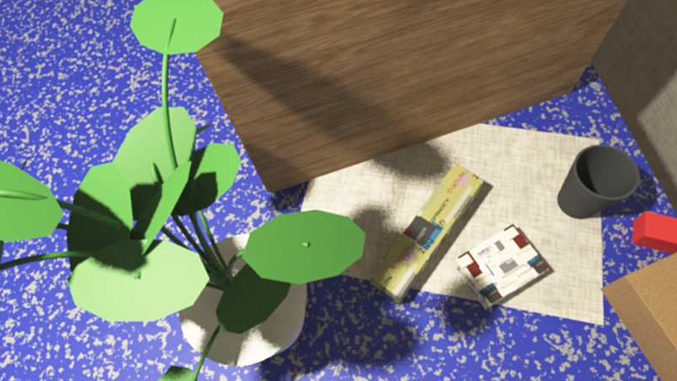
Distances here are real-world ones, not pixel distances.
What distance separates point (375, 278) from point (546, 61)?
14.24 inches

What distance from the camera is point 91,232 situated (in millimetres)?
307

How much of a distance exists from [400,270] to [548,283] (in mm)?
194

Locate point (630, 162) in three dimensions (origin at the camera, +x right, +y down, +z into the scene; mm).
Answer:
(353, -34, 560)

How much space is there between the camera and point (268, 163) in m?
0.61

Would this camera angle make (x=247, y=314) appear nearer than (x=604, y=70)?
Yes

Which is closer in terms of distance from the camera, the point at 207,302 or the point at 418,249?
the point at 207,302

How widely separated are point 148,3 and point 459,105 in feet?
1.42

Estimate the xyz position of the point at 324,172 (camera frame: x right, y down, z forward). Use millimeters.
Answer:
(-21, -26, 679)

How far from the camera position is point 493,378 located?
55.5cm

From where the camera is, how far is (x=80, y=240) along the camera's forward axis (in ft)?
1.02

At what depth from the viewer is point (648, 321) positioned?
0.52m

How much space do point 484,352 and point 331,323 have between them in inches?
7.50

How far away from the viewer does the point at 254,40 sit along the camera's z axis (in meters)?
0.42

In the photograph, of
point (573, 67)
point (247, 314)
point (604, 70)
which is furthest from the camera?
point (604, 70)

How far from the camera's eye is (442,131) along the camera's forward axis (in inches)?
26.97

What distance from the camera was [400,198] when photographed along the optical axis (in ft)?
2.17
